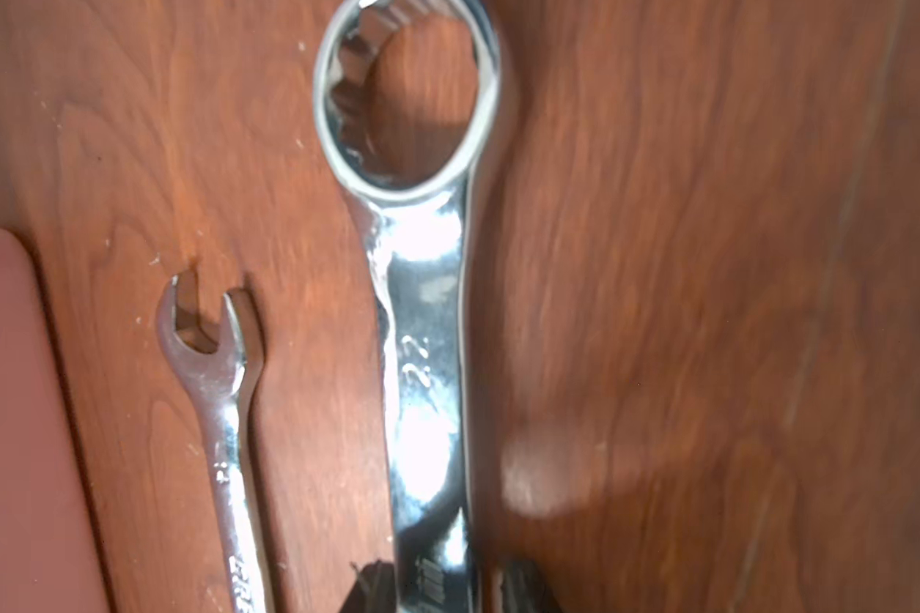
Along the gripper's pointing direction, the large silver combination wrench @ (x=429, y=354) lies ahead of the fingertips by 7 mm.
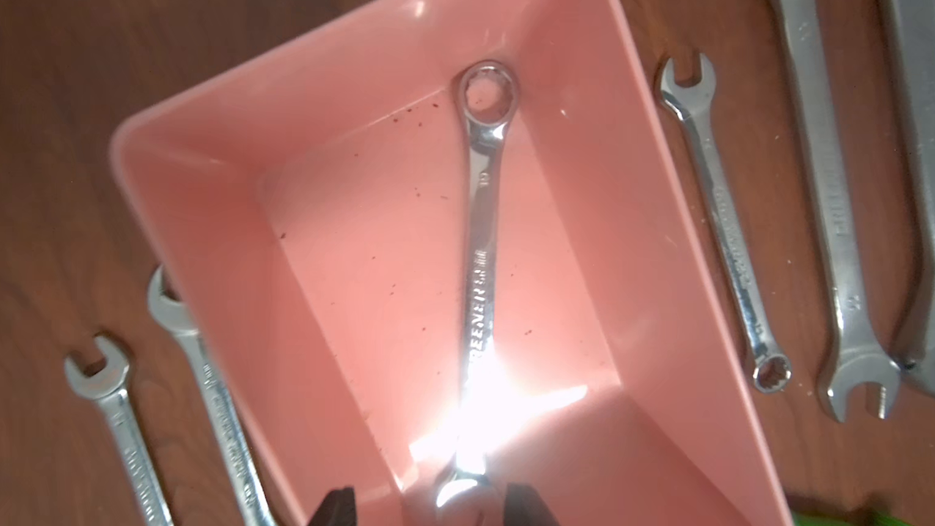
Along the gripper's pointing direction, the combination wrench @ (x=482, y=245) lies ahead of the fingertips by 138 mm.
